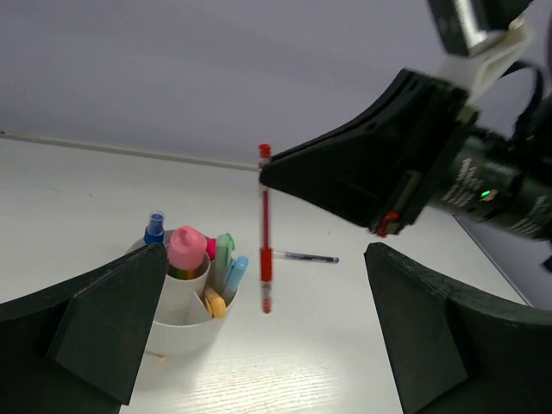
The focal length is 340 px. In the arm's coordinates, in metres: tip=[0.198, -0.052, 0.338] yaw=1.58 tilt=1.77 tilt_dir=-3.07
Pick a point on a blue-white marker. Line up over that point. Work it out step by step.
Blue-white marker: pixel (238, 267)
Going straight down, the gripper lands: below the image
Offset right in the image ≈ 0.021 m
Offset up in the image ≈ 0.160 m
Image right, in the arm's axes = (cos(yaw), sin(yaw)) = (cos(1.58), sin(1.58)) = (-0.009, 1.000)
Image up, in the arm's axes = (-sin(yaw), cos(yaw)) = (-1.000, -0.009)
Move = offset right × image right + offset up × image up = 0.021 × (-0.009, 1.000) + 0.160 × (-1.000, -0.009) = (-0.160, 0.020) m
Target = tip + move = (0.198, -0.052) + (-0.160, 0.020) = (0.038, -0.032) m
Distance to move = √((-0.160)² + 0.020²) = 0.161 m
Lined up to begin with (within 0.02 m)? 0.161 ≥ 0.02, so no
